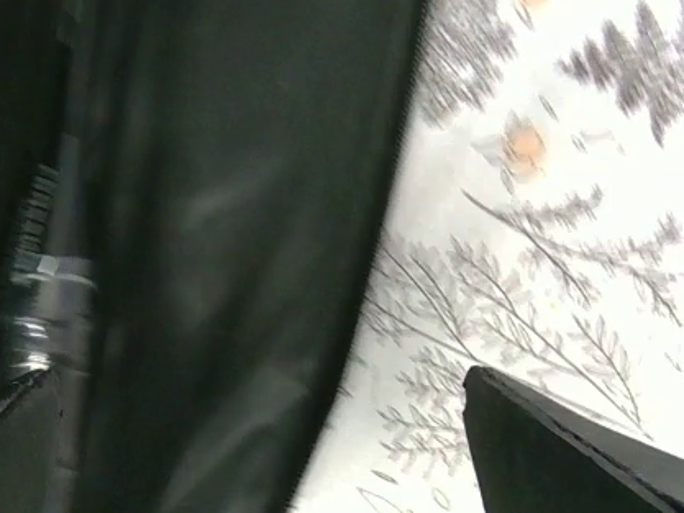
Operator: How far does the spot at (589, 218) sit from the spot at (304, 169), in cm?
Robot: 9.4
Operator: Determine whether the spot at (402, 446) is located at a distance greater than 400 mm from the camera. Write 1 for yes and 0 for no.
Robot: 0
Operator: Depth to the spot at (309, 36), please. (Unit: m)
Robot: 0.255
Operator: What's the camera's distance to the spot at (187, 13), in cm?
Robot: 26.0
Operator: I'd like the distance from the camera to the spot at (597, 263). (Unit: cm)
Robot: 23.3
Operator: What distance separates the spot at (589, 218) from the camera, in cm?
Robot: 23.6
